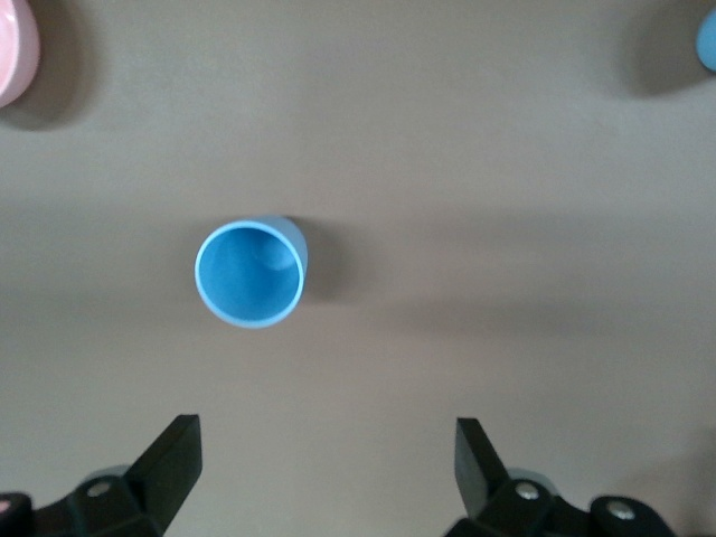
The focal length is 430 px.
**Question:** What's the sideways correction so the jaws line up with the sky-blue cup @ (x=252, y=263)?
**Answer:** left 3.5 in

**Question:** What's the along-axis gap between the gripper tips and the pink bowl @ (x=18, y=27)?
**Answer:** around 7.4 in

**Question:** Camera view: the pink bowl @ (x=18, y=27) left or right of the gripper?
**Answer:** left

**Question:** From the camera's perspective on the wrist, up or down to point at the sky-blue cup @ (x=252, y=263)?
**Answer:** up

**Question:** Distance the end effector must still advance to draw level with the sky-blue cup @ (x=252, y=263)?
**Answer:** around 9.7 in

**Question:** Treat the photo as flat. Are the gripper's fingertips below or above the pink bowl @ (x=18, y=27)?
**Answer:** below

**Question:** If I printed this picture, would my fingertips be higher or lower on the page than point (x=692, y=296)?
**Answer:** lower

